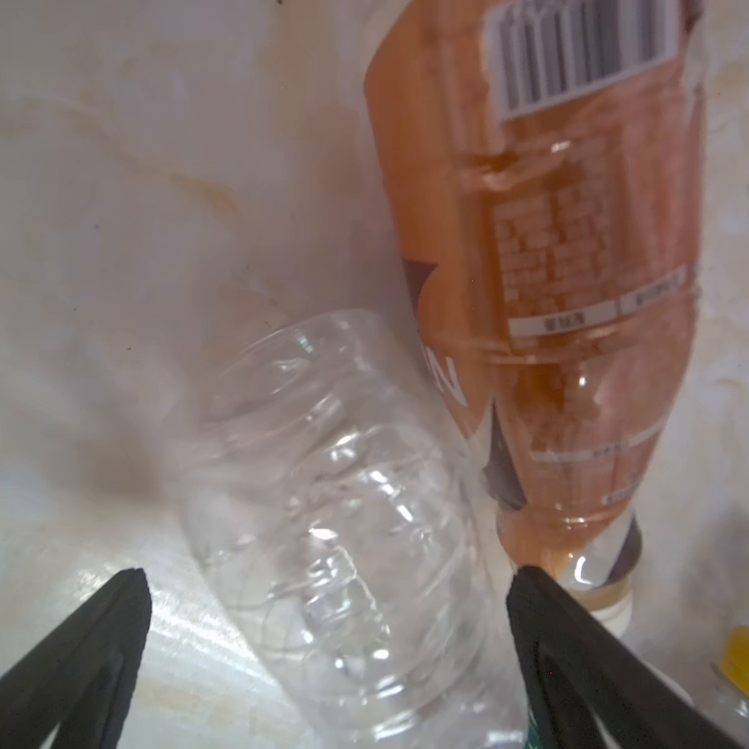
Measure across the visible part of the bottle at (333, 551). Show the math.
Actual span ~ 8.7 cm
Edge pixels: (207, 580), (470, 520)
Apparent span = sqrt((470 - 207)**2 + (580 - 520)**2) = 270 px
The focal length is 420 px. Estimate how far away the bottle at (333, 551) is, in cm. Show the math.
Depth = focal length * actual span / apparent span = 420 * 8.7 / 270 = 13.5 cm
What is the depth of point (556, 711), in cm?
7.9
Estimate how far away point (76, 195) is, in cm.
10.1
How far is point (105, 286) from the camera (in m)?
0.105
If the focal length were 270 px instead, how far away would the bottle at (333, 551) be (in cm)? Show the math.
Depth = focal length * actual span / apparent span = 270 * 8.7 / 270 = 8.7 cm
